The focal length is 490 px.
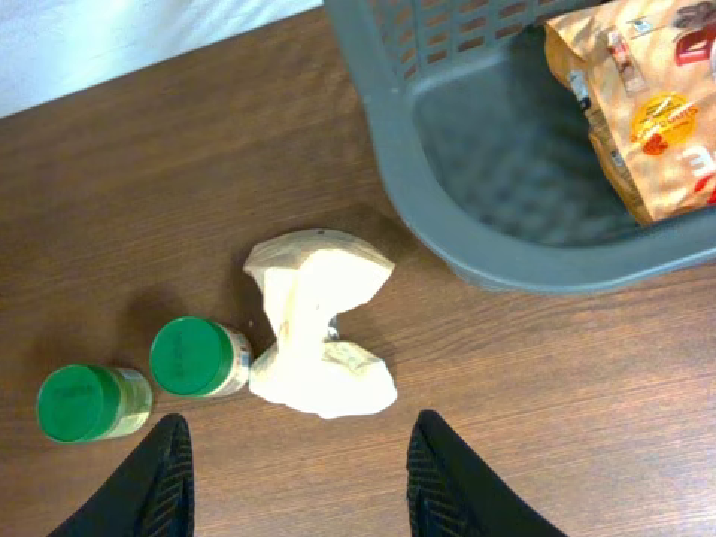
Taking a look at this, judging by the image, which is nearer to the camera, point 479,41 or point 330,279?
point 330,279

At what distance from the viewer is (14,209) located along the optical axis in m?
0.555

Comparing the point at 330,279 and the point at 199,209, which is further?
the point at 199,209

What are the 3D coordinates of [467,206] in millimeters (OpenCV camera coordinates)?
(100, -57, 453)

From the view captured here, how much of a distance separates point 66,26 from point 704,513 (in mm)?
745

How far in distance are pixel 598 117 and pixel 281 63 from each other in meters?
0.337

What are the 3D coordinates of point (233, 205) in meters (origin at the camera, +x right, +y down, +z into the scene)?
(-0.134, -0.068, 0.515)

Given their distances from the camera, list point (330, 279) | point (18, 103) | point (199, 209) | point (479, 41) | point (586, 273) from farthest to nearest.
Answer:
point (18, 103) → point (199, 209) → point (479, 41) → point (330, 279) → point (586, 273)

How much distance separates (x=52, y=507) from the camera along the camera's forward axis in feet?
1.518

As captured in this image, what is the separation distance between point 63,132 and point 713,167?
2.177ft

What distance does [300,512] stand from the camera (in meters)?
0.432

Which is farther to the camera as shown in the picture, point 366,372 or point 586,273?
point 366,372

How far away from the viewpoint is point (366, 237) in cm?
48.5

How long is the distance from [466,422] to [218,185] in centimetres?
34.8

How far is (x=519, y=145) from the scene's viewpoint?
462 millimetres

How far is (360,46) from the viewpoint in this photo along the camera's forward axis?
0.213 m

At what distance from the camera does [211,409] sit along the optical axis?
465 millimetres

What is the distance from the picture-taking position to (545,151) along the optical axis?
45.6 cm

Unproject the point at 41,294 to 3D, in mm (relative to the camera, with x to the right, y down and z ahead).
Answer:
(-358, 29, 522)

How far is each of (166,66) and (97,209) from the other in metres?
0.193

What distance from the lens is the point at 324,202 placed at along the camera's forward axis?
1.642 ft

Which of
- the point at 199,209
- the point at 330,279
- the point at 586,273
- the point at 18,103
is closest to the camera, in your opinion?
the point at 586,273

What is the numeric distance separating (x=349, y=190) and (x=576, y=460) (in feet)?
1.047
